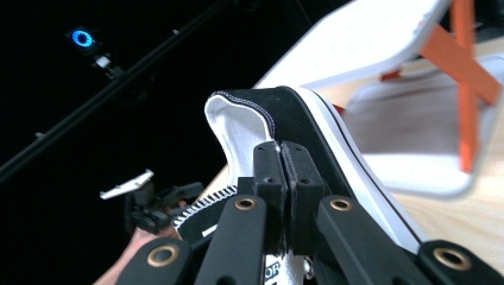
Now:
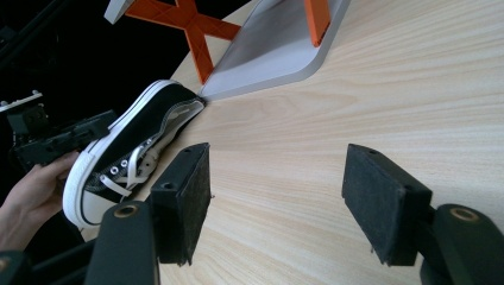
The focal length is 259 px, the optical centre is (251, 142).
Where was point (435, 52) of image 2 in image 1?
out of view
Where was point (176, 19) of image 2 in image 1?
hidden
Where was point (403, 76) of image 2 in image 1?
out of view
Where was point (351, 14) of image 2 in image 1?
[499, 141]
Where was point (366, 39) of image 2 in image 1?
out of view
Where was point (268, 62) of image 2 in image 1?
[395, 166]
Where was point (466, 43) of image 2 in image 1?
out of view
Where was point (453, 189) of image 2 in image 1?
out of view
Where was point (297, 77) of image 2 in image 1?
[440, 197]
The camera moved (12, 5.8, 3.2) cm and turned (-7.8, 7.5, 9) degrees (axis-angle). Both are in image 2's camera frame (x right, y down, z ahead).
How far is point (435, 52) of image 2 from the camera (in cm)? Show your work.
Match in image 1: out of view, so can't triangulate
Estimated depth: about 17.5 cm
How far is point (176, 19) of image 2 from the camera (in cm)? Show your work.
Match in image 1: hidden, so can't triangulate
Estimated depth: about 40.3 cm
